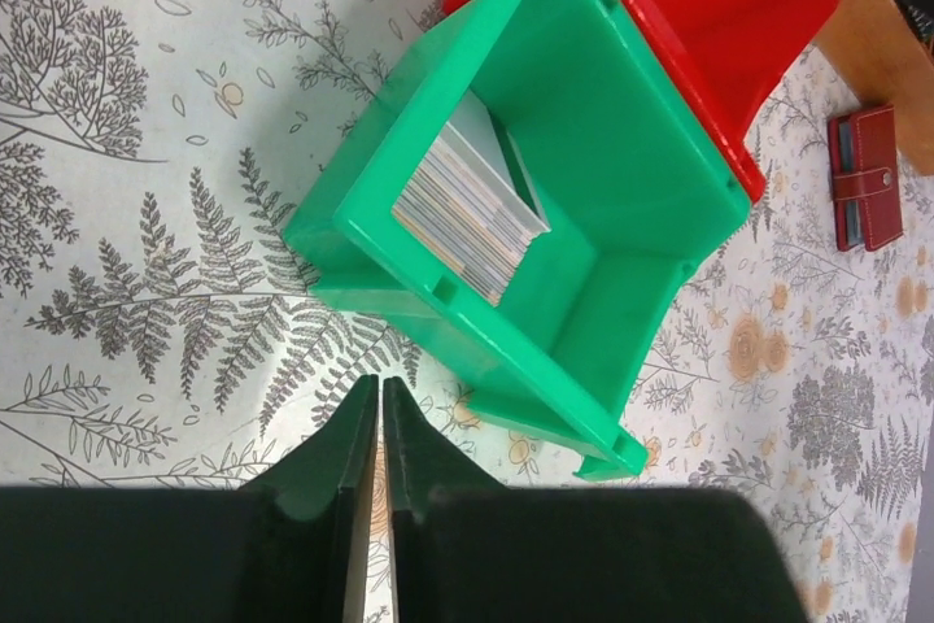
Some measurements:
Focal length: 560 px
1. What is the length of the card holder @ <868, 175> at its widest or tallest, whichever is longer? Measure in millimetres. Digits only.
106
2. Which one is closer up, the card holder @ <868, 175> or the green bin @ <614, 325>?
green bin
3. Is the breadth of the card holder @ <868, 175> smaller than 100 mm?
Yep
